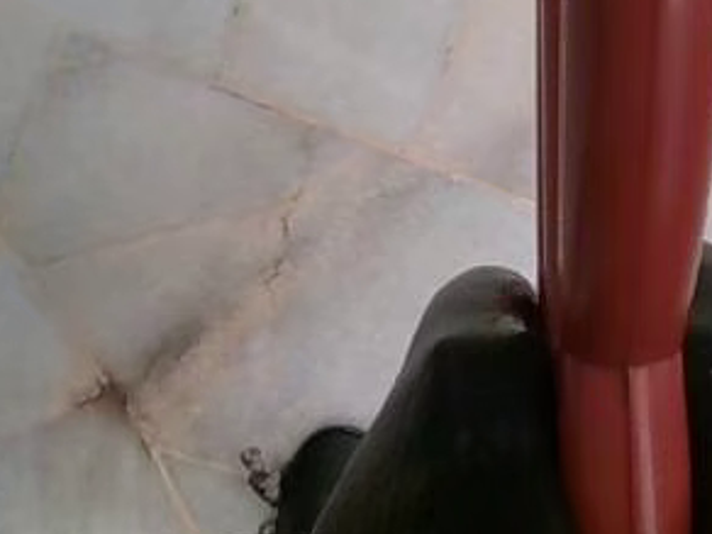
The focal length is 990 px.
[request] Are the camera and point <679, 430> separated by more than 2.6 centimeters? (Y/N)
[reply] Y
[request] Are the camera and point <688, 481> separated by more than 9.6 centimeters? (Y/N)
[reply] N
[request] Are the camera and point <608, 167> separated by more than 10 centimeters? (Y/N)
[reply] N
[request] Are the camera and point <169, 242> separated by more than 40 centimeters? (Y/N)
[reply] Y
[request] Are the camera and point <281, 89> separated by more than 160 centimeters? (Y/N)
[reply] N
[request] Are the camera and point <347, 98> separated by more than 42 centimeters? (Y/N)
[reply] Y
